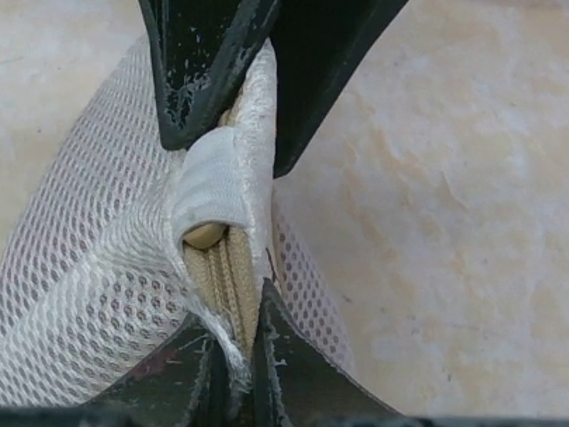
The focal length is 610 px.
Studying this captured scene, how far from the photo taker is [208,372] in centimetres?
8.9

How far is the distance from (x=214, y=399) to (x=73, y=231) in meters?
0.089

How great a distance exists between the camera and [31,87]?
1.076 ft

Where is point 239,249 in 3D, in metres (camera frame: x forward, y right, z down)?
(0.115, -0.009, 0.007)

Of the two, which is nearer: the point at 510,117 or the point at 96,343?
the point at 96,343

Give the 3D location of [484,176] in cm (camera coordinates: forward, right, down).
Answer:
(37.0, 11.9, -2.2)

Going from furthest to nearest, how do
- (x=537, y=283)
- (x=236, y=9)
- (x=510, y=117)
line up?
(x=510, y=117)
(x=537, y=283)
(x=236, y=9)

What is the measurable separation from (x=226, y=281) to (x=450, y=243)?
0.252m

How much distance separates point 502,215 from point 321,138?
116 mm

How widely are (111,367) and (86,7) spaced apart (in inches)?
10.84

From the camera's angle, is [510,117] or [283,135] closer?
[283,135]

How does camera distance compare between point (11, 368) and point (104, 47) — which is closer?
point (11, 368)

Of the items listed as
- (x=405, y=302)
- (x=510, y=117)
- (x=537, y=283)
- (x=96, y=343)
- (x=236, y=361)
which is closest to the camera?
(x=236, y=361)

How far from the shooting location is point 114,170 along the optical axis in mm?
155

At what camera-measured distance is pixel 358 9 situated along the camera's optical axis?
147 millimetres

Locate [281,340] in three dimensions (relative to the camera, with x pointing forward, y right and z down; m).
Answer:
(0.103, -0.001, 0.021)

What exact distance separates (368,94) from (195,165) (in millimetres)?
267

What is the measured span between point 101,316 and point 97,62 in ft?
0.774

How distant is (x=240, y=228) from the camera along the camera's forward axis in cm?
11.6

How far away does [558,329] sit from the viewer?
33.7 cm

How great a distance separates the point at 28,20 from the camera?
0.346 meters

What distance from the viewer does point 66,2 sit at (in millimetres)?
357

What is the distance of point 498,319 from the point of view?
13.06 inches
